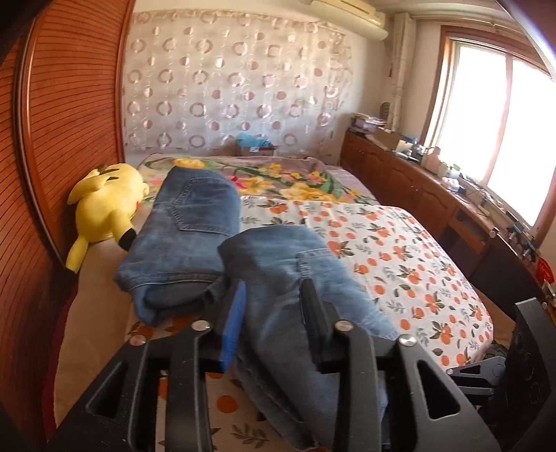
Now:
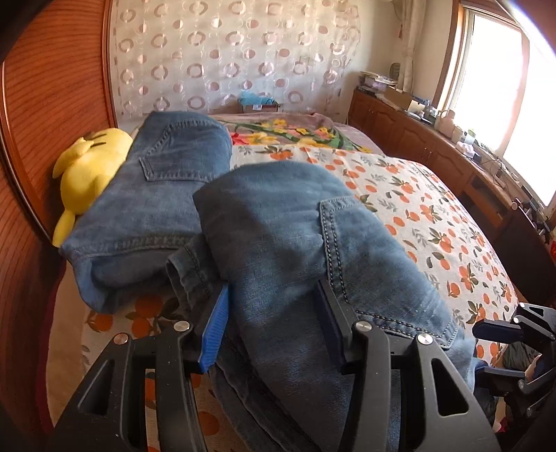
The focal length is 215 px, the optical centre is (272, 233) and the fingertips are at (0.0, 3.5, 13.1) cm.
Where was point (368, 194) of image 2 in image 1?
[347, 240]
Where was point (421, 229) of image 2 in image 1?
[391, 267]
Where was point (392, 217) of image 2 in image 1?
[366, 258]
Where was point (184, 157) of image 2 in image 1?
[207, 213]
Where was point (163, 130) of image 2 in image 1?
[184, 184]
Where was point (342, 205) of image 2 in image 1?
[315, 255]
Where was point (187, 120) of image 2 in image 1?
[204, 178]
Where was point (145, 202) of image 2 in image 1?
[183, 248]
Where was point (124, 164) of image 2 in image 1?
[155, 211]
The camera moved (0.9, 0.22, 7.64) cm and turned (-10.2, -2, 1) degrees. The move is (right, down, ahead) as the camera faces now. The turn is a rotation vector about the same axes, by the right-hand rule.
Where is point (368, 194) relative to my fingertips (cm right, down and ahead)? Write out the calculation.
Same point in image 1: (347, 240)
Lens distortion: too large to triangulate
Depth by eye ≈ 28.4 cm
Right of the camera ≈ 13.8 cm
Down from the camera ≈ -5.6 cm
From the fingertips = (right, down, depth) - fingertips = (13.8, -5.6, 28.4) - (0.0, 3.5, 13.1) = (13.8, -9.1, 15.3) cm
If I closed now, would that point be between the fingertips? no
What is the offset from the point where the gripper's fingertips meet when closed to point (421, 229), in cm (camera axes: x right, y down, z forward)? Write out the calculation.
Same point in image 1: (391, 267)
Lens distortion: too large to triangulate
Depth by eye ≈ 25.0 cm
Right of the camera ≈ 20.9 cm
Down from the camera ≈ -0.5 cm
From the fingertips = (right, down, depth) - fingertips = (20.9, -0.5, 25.0) - (0.0, 3.5, 13.1) = (20.9, -4.0, 11.9) cm
If I closed now, would that point be between the fingertips? no
